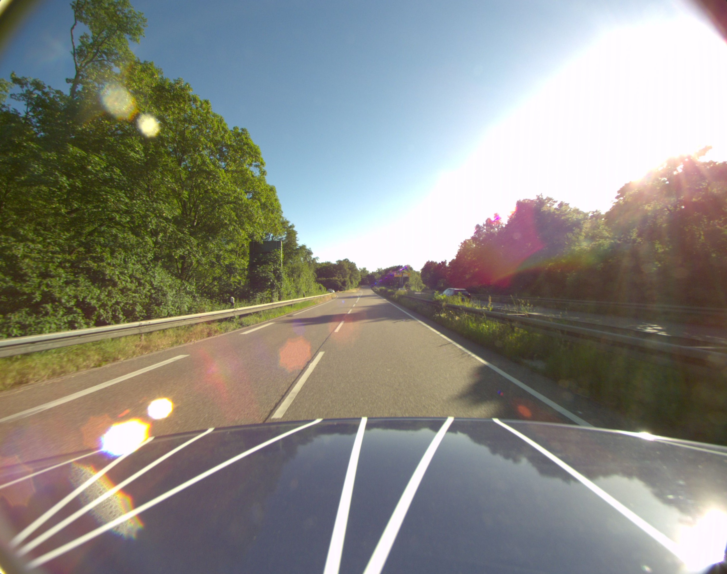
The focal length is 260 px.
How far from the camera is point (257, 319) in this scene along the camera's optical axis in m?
12.7

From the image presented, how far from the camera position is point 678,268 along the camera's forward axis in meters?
15.2

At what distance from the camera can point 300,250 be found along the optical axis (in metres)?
56.2

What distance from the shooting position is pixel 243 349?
7278 millimetres

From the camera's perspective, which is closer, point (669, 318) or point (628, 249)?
point (669, 318)

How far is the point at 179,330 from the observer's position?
7.73 metres

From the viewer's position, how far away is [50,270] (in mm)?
6942

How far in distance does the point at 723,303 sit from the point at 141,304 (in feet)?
84.8

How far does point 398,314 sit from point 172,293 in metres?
11.0

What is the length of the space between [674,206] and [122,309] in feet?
91.9

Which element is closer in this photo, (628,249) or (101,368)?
(101,368)

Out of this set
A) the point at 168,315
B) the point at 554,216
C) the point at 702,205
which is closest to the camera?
the point at 168,315

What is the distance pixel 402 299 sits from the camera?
24000 millimetres

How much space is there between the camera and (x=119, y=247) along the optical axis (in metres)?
9.15

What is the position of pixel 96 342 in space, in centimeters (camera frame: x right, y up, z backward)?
(-599, -117, -569)

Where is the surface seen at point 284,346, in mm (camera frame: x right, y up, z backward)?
(-2390, -1680, -7559)

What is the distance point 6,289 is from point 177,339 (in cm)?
366

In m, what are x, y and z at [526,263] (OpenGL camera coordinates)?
(19.49, 3.13, -30.91)

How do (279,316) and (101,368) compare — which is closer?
(101,368)

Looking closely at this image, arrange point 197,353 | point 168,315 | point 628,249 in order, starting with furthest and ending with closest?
point 628,249 → point 168,315 → point 197,353

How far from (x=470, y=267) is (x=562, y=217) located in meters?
33.4

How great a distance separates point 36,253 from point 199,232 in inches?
305

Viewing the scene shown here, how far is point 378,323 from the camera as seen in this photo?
11.6m
